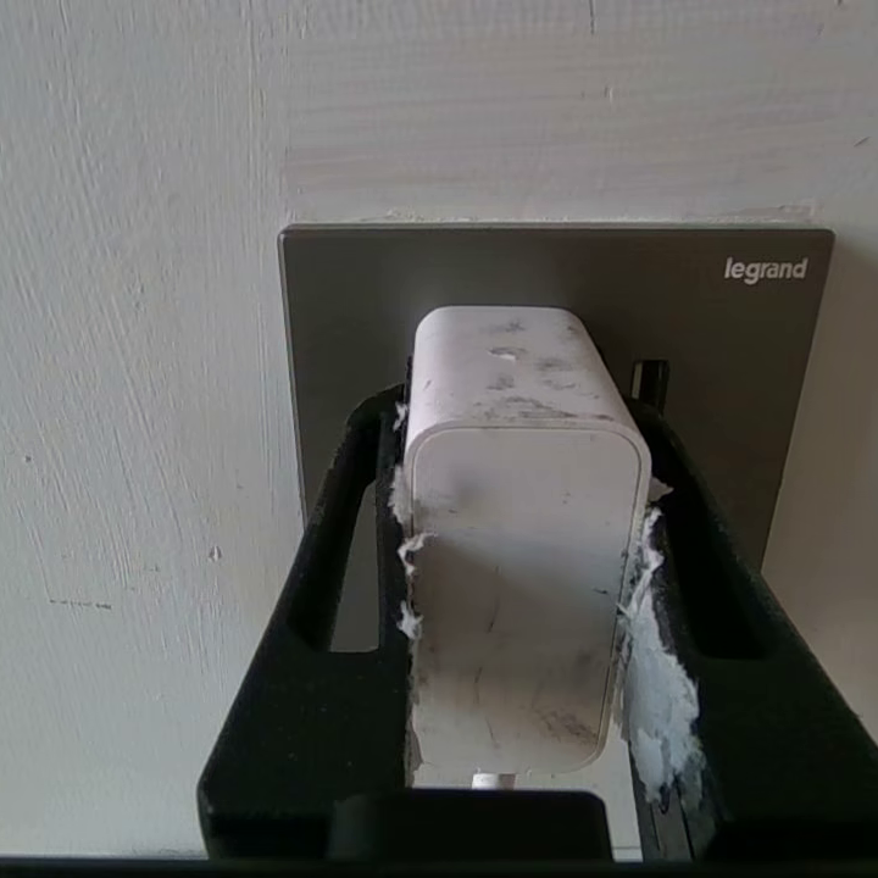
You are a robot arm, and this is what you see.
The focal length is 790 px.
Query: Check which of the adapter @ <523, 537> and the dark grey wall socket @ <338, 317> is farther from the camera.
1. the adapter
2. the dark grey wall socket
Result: 2. the dark grey wall socket
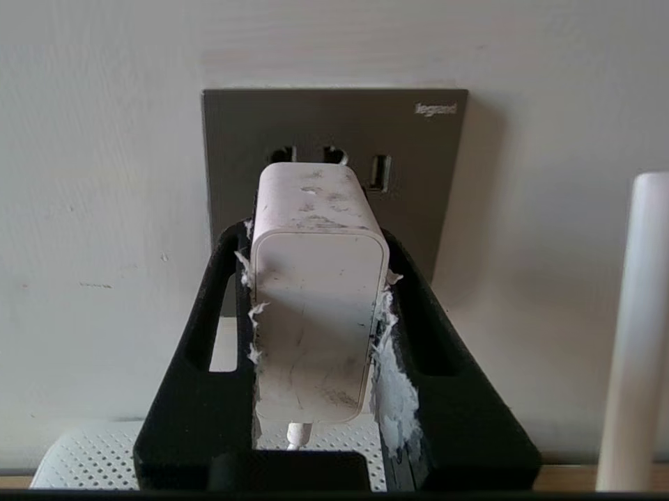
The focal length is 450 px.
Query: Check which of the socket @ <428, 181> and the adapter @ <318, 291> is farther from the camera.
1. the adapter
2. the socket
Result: 2. the socket
